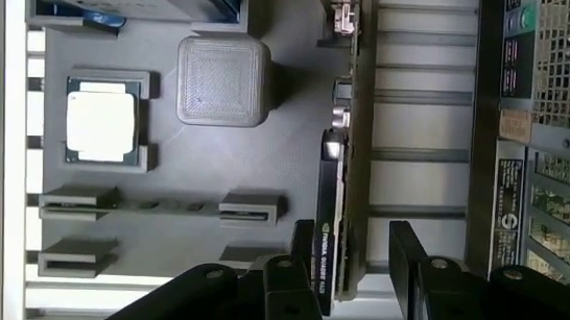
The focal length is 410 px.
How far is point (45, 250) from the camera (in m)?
0.251
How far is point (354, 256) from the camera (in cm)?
24.6
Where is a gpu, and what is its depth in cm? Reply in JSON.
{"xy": [345, 155], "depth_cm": 19.9}
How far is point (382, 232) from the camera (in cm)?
28.1
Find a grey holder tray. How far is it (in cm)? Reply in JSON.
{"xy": [198, 196], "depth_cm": 27.2}
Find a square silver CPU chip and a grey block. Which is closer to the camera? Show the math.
Square silver CPU chip: at (99, 121), depth ≈ 25.5 cm
Grey block: at (222, 82), depth ≈ 13.2 cm
Comparison: 13.2 < 25.5
Answer: grey block
